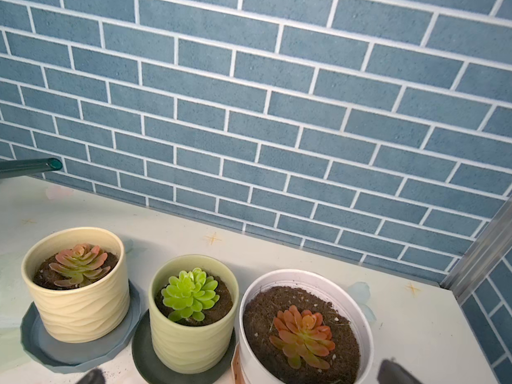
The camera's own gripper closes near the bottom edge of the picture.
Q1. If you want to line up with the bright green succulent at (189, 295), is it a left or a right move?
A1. Left

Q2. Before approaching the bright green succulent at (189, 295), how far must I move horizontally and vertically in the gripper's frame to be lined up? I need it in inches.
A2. Left: 2.1 in, then down: 4.9 in

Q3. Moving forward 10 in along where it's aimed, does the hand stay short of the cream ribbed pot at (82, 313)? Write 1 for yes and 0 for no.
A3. 0

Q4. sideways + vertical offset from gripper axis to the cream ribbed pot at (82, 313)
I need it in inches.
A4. Left: 6.8 in, then down: 5.4 in

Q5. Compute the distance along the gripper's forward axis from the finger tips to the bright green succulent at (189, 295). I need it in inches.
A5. Roughly 7.1 in

